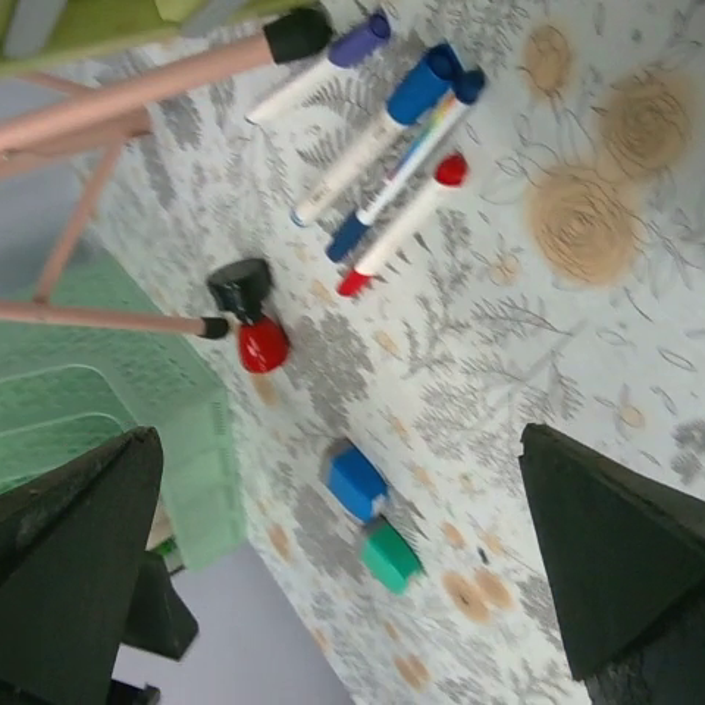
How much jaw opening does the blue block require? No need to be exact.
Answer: 45 millimetres
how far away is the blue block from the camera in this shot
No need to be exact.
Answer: 438 millimetres
